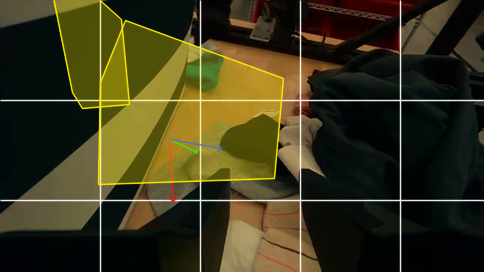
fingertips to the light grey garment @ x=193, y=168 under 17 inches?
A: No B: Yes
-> B
